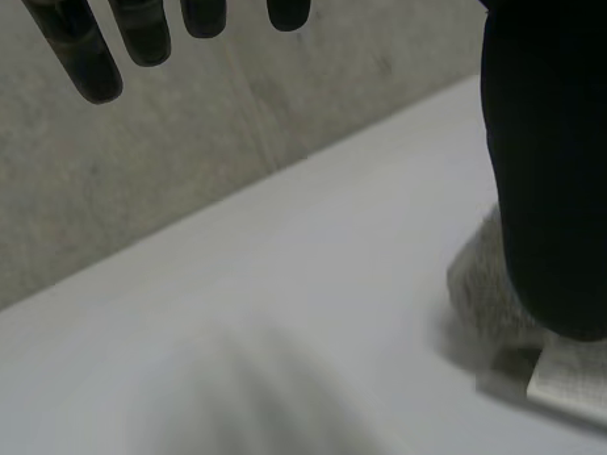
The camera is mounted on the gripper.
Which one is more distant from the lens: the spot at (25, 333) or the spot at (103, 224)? spot at (103, 224)
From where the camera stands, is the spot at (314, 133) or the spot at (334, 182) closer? spot at (334, 182)
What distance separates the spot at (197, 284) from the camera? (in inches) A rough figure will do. 18
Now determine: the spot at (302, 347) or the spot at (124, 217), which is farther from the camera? spot at (124, 217)
